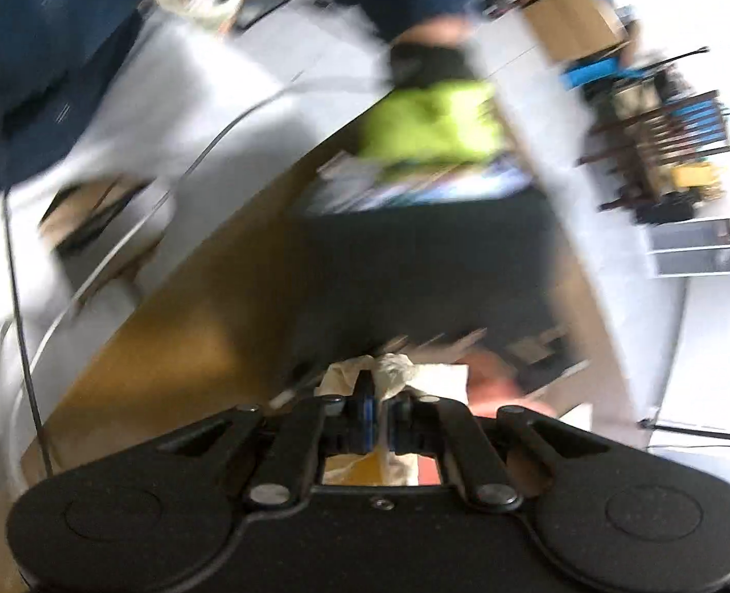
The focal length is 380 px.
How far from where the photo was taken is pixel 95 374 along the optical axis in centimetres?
20.1

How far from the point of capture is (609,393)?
1.901 ft

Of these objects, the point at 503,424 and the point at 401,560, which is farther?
the point at 503,424

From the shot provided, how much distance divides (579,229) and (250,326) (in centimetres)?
227.5

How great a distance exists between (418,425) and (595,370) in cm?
57.7

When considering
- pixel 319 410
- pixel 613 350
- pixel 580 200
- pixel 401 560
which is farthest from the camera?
pixel 580 200

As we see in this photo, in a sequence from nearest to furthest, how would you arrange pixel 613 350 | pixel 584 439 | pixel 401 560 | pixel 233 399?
1. pixel 401 560
2. pixel 584 439
3. pixel 233 399
4. pixel 613 350

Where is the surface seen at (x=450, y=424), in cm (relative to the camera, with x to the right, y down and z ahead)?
(2.0, 3.1, 8.5)

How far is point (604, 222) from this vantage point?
7.257 ft

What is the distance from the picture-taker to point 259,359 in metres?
0.26

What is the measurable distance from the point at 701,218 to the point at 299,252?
3.09 m

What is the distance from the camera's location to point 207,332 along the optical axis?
244mm

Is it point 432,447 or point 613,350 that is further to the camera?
point 613,350

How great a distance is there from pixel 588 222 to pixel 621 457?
2.51 metres

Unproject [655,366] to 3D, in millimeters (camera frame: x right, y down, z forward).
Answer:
(2740, 666, 2765)

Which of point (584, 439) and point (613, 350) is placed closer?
point (584, 439)

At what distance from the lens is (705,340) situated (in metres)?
2.72

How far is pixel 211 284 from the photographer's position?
0.806 ft

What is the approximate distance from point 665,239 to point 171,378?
10.990 feet

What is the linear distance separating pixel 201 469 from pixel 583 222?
2476mm

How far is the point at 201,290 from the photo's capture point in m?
0.24

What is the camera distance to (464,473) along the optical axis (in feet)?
0.20

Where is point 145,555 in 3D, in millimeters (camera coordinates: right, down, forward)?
(-31, 36, 36)
